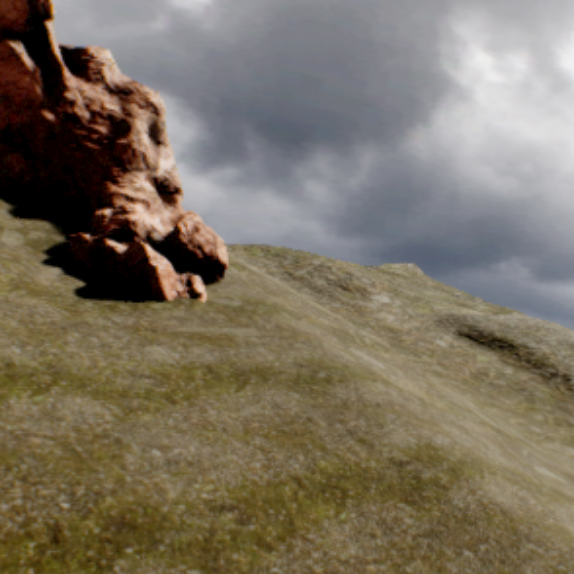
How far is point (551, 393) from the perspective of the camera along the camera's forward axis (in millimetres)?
27232

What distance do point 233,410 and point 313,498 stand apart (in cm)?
228

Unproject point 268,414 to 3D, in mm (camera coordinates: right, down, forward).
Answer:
(-207, 2086, 10394)

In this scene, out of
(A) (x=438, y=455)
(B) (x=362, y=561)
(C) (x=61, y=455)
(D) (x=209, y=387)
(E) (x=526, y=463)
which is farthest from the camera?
(E) (x=526, y=463)

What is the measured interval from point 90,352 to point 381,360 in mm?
7148

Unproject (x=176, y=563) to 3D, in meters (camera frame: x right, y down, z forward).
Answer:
(-1.10, 2.97, 7.10)

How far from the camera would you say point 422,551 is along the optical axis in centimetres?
785

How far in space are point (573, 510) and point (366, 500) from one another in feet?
16.8

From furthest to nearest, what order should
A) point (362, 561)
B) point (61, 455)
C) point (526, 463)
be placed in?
point (526, 463)
point (61, 455)
point (362, 561)

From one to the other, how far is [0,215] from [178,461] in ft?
29.7

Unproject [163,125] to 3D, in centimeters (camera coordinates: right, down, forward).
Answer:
(-344, -474, 1960)

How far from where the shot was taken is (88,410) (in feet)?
30.5

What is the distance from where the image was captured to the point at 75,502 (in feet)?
25.0

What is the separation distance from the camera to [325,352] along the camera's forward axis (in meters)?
13.3

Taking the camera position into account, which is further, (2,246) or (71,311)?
(2,246)

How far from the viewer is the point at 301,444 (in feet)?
31.9

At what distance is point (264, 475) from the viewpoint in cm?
879

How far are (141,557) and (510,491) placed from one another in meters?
5.95

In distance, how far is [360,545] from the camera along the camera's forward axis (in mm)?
7819

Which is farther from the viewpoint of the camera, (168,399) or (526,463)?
(526,463)

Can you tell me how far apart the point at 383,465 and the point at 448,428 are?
290cm

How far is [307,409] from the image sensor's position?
35.3 ft

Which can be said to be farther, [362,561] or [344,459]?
[344,459]
